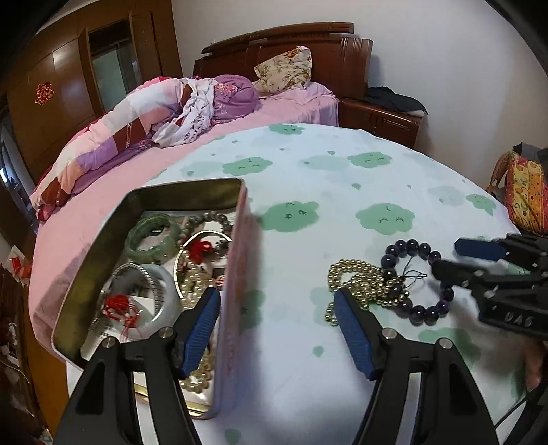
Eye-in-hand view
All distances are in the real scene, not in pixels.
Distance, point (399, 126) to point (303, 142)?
approx 103.8 centimeters
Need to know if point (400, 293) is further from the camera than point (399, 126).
no
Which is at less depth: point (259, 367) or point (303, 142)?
That would be point (259, 367).
